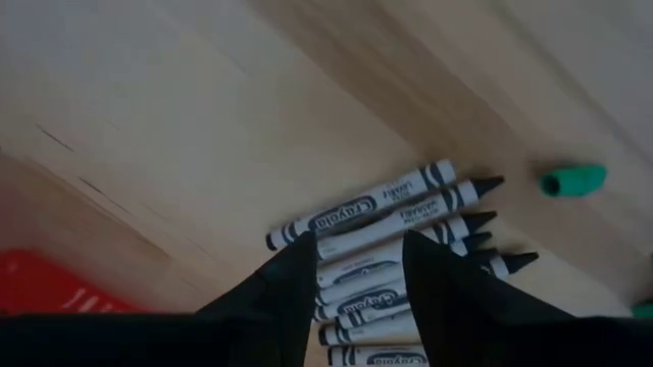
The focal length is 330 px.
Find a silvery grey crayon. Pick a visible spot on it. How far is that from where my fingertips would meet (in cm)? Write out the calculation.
Where the fingertips would meet: at (362, 240), depth ≈ 10.9 cm
Silvery grey crayon: at (430, 177), depth ≈ 12.6 cm
Ahead = object depth − fingertip depth = 12.6 − 10.9 = 1.7 cm
Right of the fingertips ≈ 2.7 cm
Down from the fingertips ≈ -2.1 cm
Straight-line distance = √(ahead² + right² + down²) = √(1.7² + 2.7² + (-2.1)²) = 3.8 cm
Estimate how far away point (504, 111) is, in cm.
11.5
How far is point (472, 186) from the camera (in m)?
0.123
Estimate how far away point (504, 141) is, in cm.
11.9
